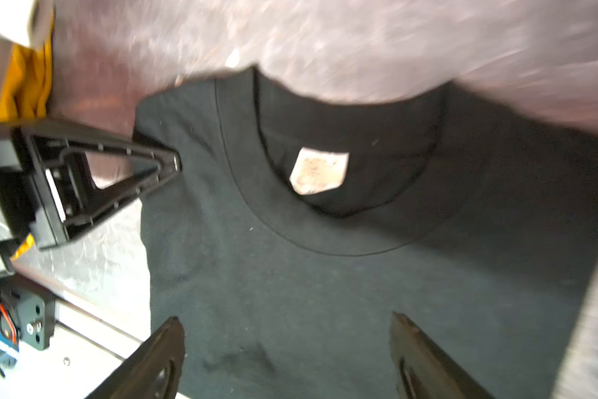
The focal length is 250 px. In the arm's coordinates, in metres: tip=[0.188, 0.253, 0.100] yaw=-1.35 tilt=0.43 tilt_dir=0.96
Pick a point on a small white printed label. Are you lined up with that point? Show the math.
Small white printed label: at (319, 167)
Where the gripper would land: (318, 250)
Error right in the image ≈ -0.001 m
Error up in the image ≈ 0.054 m
Image right, in the arm's axes = (cos(yaw), sin(yaw)) = (cos(-1.35), sin(-1.35)) = (0.219, -0.976)
Image up, in the arm's axes = (-sin(yaw), cos(yaw)) = (0.976, 0.219)
Move = error right · image right + error up · image up = -0.001 · (0.219, -0.976) + 0.054 · (0.976, 0.219) = (0.052, 0.013) m
Target = tip + move = (0.188, 0.253) + (0.052, 0.013) = (0.240, 0.266) m
Distance to move = √(0.052² + 0.013²) = 0.054 m
Lined up (within 0.02 m)? 0.054 ≥ 0.02, so no
